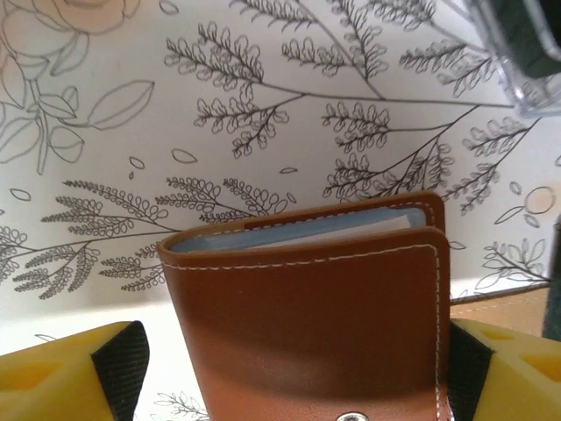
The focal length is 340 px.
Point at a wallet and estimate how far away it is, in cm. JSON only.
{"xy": [312, 311], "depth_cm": 7.8}
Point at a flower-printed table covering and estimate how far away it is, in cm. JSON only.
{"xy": [156, 118], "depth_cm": 9.2}
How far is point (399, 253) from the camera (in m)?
0.071
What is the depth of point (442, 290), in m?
0.075
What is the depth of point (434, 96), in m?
0.093
